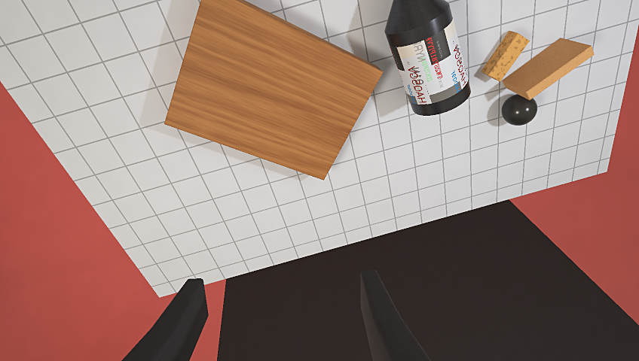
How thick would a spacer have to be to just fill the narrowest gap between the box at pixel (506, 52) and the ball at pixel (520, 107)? 0.030 metres
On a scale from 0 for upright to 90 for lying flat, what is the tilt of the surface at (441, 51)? 83 deg
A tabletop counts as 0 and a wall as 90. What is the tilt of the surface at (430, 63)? 15 deg
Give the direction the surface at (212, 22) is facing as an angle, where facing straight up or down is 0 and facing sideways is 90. 0 deg
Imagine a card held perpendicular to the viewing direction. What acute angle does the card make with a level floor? 32 deg
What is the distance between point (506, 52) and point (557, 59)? 0.058 metres
